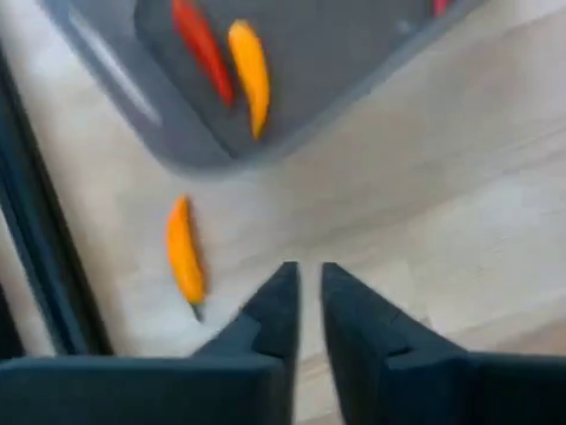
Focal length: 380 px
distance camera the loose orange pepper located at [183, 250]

approximately 20.9 cm

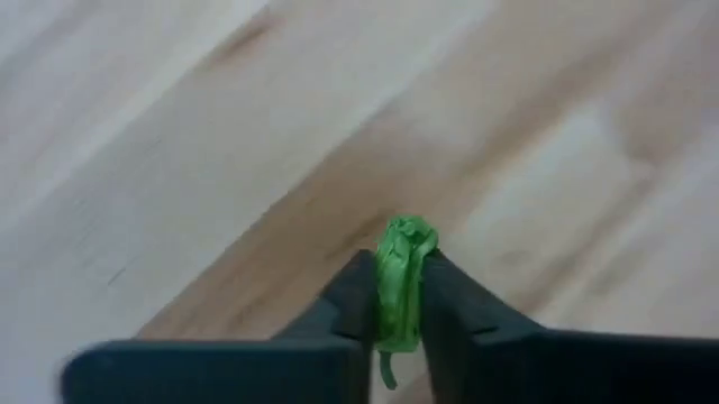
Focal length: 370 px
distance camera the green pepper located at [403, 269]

approximately 9.3 cm

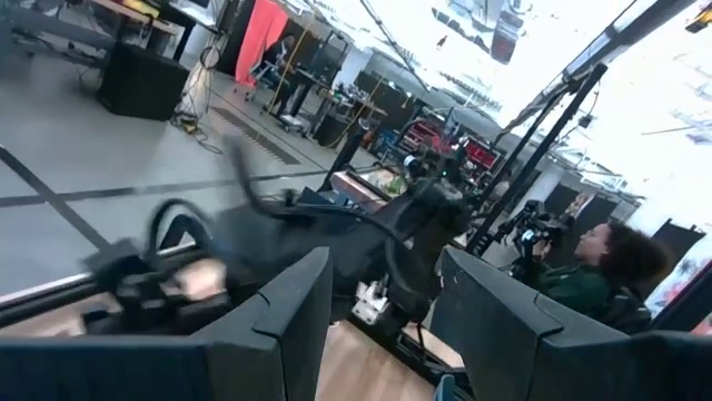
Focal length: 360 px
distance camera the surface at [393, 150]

approximately 499.6 cm

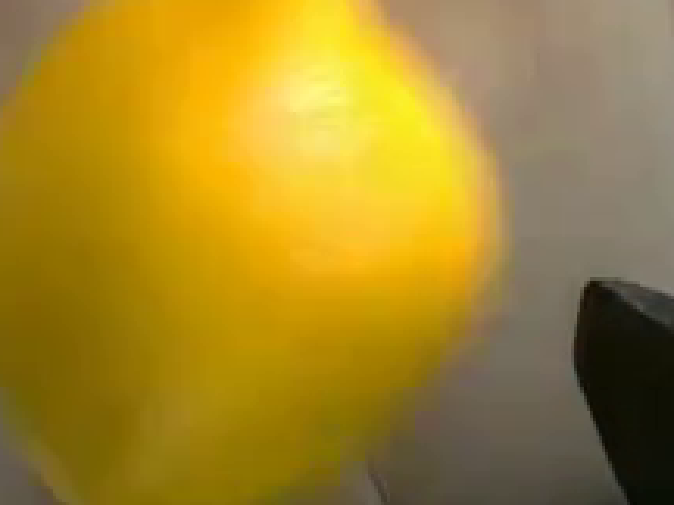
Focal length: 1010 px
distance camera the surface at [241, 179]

approximately 9.6 cm

